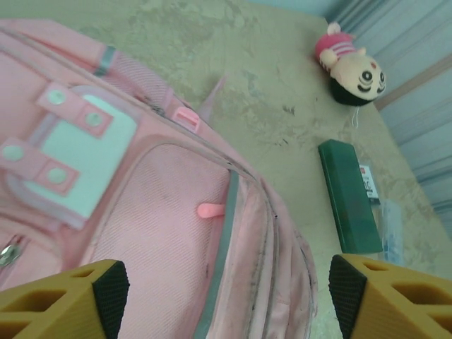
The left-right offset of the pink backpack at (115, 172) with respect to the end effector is 4in left.
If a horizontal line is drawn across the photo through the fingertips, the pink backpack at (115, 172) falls above it.
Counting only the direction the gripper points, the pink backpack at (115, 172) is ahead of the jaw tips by 5in.
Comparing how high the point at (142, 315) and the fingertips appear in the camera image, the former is lower.
